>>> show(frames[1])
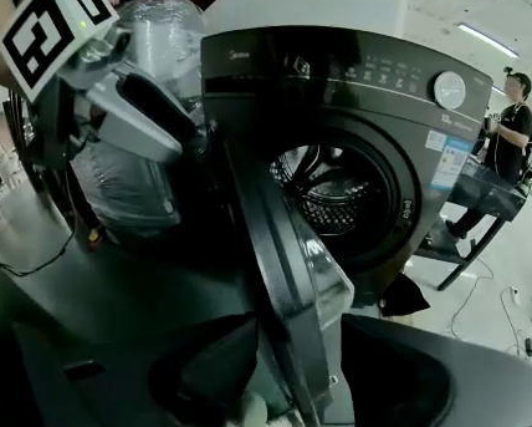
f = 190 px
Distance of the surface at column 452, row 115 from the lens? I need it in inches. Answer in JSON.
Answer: {"value_in": 8.4}
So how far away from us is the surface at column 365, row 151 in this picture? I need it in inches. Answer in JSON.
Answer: {"value_in": 13.1}
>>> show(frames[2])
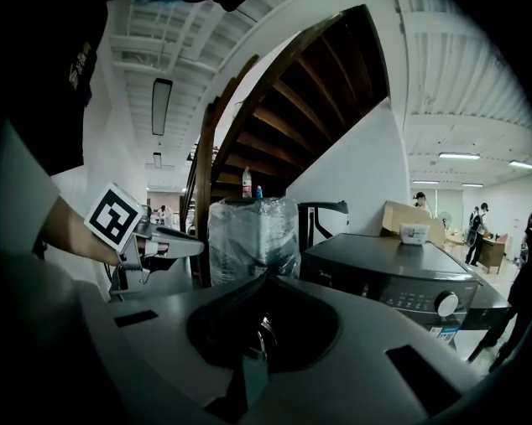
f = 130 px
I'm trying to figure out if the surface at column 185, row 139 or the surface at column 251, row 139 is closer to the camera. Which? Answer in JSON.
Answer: {"value": "surface at column 251, row 139"}
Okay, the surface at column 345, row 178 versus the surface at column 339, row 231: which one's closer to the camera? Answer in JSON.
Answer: {"value": "surface at column 339, row 231"}
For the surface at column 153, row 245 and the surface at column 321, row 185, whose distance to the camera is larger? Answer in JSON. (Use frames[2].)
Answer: {"value": "surface at column 321, row 185"}
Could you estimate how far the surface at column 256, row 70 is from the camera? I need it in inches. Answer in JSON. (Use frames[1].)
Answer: {"value_in": 12.5}
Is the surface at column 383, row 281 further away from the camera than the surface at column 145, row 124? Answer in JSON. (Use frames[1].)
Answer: {"value": true}
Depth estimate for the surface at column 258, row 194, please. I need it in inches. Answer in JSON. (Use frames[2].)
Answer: {"value_in": 42.7}
